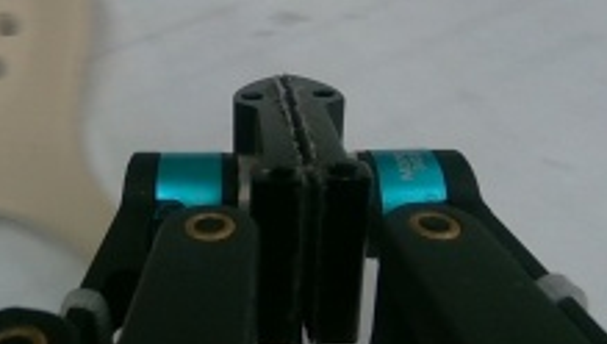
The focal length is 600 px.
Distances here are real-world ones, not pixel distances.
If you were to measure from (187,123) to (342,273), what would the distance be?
0.305 ft

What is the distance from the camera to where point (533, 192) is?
0.523ft

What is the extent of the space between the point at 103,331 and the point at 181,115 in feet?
0.334

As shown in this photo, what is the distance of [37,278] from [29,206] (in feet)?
0.061

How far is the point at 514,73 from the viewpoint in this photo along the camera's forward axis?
0.179 meters

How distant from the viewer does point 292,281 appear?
0.076 m

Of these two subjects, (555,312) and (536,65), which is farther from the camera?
(536,65)

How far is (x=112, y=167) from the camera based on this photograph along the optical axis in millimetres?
149

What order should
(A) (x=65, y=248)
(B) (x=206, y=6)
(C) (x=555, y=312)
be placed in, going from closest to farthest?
1. (C) (x=555, y=312)
2. (A) (x=65, y=248)
3. (B) (x=206, y=6)

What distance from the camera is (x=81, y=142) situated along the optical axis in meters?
0.152

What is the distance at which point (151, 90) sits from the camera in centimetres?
16.2

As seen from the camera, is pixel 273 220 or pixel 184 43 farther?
pixel 184 43

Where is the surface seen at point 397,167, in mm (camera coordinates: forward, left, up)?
(77, -11, 1)

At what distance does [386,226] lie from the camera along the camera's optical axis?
2.68 inches

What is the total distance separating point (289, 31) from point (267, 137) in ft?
0.348

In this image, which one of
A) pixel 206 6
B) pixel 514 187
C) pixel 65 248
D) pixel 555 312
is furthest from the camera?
pixel 206 6

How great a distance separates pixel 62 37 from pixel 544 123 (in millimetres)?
137

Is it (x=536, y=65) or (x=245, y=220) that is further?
(x=536, y=65)

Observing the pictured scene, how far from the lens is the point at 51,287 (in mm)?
133

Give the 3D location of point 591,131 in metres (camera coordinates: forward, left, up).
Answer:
(0.171, -0.076, 0.011)

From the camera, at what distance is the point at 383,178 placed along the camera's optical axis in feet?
0.251

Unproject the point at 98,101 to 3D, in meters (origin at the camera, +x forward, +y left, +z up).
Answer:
(0.159, 0.056, 0.019)
